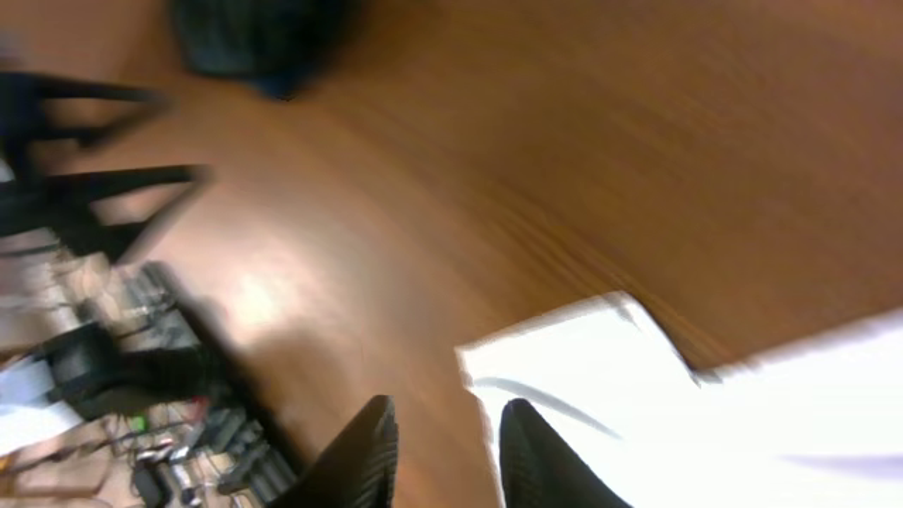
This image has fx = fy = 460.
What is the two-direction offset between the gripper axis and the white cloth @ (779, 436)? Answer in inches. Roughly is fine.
It's 9 in right and 7 in down.

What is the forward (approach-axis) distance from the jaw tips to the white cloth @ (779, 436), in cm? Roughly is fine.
Close to 17 cm.

